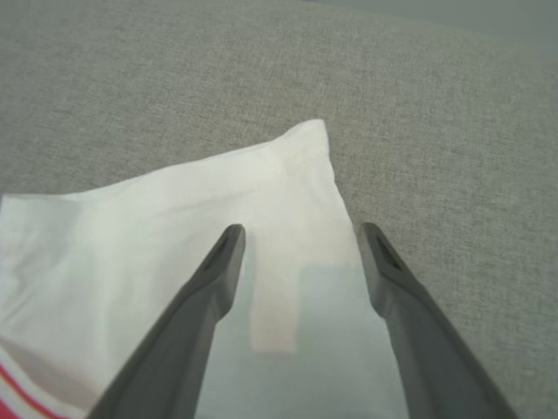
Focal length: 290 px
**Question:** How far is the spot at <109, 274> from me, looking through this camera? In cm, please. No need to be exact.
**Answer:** 11

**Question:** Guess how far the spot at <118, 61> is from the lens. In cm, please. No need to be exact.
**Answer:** 15

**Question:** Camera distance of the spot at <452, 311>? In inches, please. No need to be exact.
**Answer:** 4

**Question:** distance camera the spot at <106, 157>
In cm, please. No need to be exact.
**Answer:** 13

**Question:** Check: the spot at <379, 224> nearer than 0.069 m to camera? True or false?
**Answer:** false

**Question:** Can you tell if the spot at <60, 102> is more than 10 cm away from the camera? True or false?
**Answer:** true

